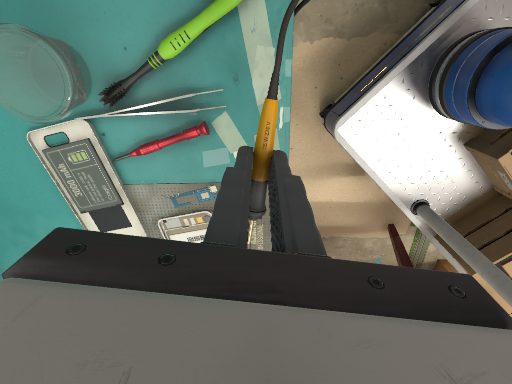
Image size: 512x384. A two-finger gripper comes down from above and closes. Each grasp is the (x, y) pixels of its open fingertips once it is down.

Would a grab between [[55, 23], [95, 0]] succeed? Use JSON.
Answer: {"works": false, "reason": "finger_hits_object"}

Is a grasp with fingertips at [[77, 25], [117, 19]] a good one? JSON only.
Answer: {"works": false, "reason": "misses"}

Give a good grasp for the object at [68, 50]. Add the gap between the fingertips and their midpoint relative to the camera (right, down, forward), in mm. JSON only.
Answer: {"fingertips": [[47, 16], [95, 111]], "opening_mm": 78, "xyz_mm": [-162, -111, 234]}

